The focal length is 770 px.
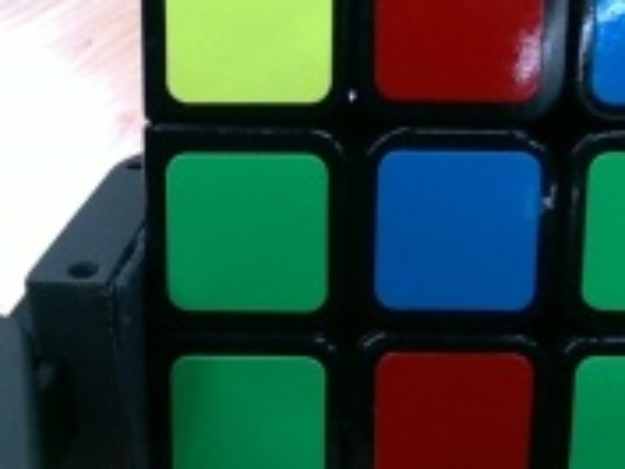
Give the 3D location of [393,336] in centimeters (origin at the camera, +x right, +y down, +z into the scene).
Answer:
(0.9, 1.1, 8.2)

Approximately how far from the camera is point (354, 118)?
3.08 inches

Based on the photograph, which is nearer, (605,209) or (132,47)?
(605,209)

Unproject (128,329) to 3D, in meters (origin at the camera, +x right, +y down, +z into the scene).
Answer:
(-0.018, 0.010, 0.079)

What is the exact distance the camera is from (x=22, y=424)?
0.06m

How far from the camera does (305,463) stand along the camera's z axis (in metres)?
0.09

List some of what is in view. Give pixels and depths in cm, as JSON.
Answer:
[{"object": "cube", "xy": [460, 202], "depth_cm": 7.9}]

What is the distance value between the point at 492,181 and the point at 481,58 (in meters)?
0.01

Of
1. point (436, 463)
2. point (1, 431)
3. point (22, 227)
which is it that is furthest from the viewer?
point (22, 227)

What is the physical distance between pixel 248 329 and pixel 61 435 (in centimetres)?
2.1

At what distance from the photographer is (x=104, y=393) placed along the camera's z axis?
0.255 feet

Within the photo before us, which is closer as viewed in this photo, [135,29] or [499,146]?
[499,146]

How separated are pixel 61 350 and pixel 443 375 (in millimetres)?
39

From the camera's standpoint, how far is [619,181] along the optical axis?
77 millimetres

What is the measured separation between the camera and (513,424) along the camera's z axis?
8.3 centimetres

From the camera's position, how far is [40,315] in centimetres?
7.6

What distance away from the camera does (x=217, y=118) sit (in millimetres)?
80
